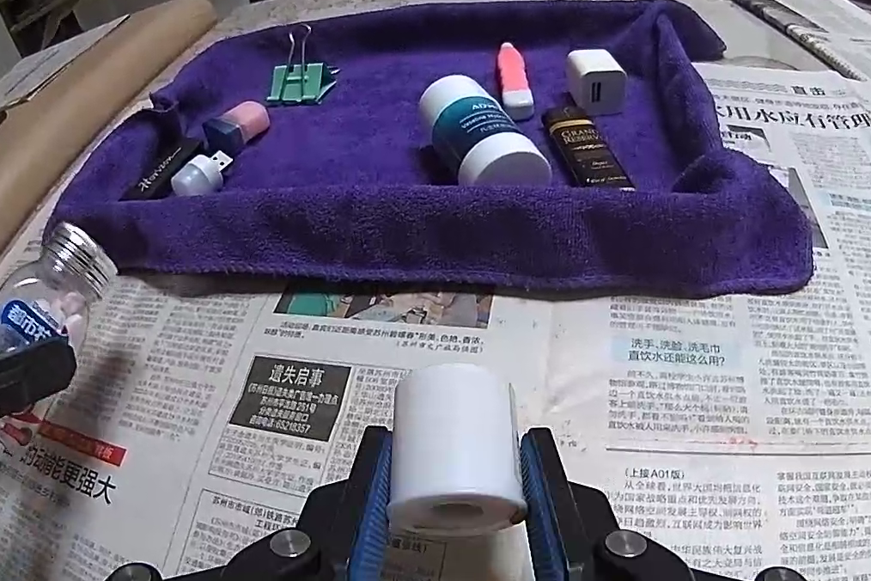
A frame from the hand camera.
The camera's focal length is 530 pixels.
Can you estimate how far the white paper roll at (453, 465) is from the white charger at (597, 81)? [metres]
Around 0.218 m, point to point.
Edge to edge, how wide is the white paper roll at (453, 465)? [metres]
Roughly 0.027 m.
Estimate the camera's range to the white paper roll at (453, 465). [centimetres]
That's 10.1 cm.
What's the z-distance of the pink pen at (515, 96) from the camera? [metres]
I'd say 0.259 m.
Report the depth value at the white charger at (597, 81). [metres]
0.245 m from the camera.
